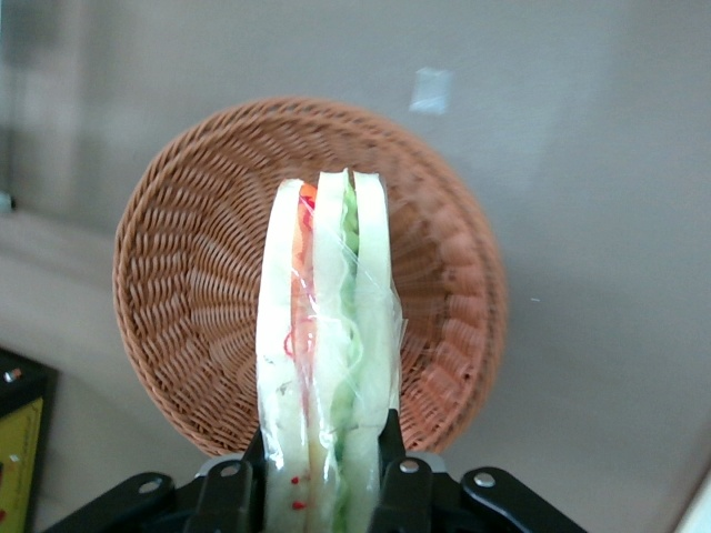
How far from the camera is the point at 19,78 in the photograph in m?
0.373

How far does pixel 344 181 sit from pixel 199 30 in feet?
0.789

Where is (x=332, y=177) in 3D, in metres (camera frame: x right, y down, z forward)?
(-0.012, -0.044, 0.197)

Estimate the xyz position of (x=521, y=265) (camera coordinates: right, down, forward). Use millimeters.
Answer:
(126, -5, 334)

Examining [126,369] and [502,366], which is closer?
[502,366]

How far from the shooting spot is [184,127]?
14.06 inches

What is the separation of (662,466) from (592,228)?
0.205m

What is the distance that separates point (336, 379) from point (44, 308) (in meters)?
0.400

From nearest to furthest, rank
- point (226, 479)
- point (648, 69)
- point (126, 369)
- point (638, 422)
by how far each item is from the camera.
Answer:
point (226, 479) → point (648, 69) → point (638, 422) → point (126, 369)

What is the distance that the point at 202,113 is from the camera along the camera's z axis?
35.3 cm

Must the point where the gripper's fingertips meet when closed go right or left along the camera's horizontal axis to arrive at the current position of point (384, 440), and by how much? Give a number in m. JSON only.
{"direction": "right", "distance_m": 0.020}

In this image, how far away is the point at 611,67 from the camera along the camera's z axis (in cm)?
29.7

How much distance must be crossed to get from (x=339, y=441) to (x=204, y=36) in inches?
13.17

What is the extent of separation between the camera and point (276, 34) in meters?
0.330

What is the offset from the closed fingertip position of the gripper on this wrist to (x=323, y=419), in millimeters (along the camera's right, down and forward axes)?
(1, -4, -21)

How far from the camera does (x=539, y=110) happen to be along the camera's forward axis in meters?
0.310

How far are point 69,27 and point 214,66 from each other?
13.1cm

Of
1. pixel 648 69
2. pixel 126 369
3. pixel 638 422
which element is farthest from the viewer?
pixel 126 369

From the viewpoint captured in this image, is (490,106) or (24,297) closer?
(490,106)

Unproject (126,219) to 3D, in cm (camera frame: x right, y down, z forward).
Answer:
(-17.4, -4.0, 32.1)

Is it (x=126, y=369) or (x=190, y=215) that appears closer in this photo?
(x=190, y=215)

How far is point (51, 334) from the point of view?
0.422 meters

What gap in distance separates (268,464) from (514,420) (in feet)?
0.939

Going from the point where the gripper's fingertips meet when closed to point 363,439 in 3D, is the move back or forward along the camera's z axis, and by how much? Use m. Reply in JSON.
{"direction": "back", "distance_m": 0.021}

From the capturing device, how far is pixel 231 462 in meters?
0.119

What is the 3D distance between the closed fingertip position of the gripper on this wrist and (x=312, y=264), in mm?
56

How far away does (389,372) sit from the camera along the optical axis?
6.14 inches
